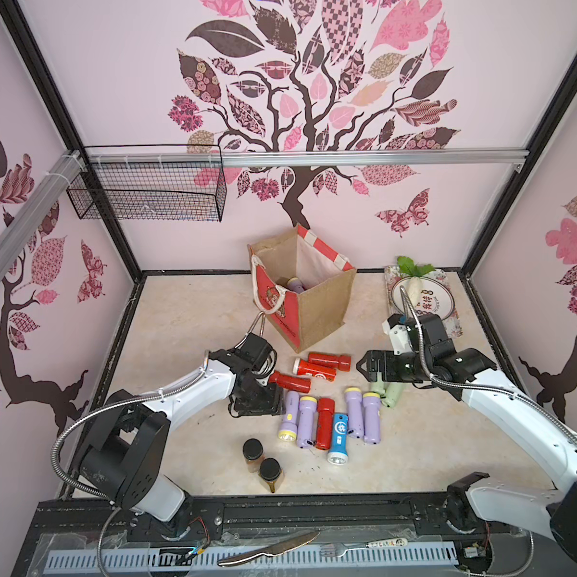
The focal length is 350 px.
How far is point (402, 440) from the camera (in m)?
0.865
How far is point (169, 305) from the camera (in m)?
1.146
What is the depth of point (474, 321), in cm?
110.6
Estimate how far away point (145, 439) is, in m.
0.438
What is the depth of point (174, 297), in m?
1.160
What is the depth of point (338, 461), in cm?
81.4
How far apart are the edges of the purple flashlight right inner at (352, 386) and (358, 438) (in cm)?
12.8
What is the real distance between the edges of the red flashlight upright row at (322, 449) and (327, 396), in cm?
12.7
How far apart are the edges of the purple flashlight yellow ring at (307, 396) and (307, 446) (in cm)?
12.2
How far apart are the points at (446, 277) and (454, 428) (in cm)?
53.3
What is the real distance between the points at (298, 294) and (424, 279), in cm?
56.1
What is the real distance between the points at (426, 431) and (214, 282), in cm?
79.4
